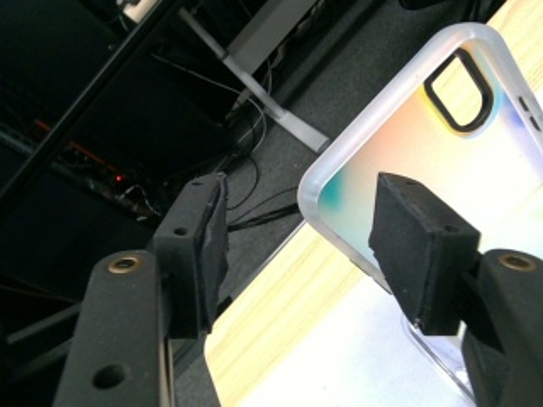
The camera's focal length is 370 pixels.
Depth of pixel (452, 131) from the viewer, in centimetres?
11.1
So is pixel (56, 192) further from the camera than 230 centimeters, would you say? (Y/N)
N
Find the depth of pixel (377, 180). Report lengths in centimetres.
10.1
